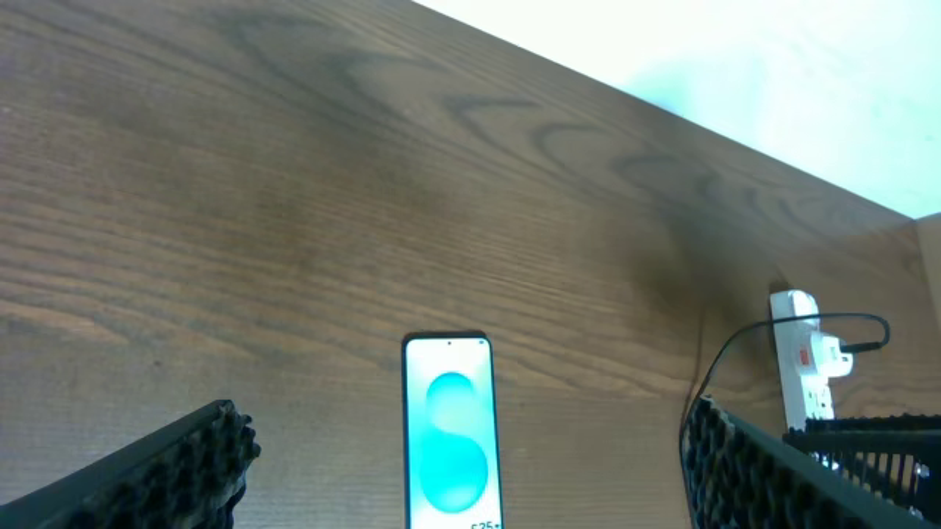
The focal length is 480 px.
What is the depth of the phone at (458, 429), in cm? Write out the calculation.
True span ≈ 7.3 cm
Edges: (405, 431), (496, 429)
Apparent span = √((496 - 405)² + (431 - 429)²) = 91 px
Distance = focal length · true span / apparent span = 480 · 7.3 / 91 = 38.5 cm
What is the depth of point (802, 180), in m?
0.699
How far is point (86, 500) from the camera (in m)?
0.060
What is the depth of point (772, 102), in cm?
57.1
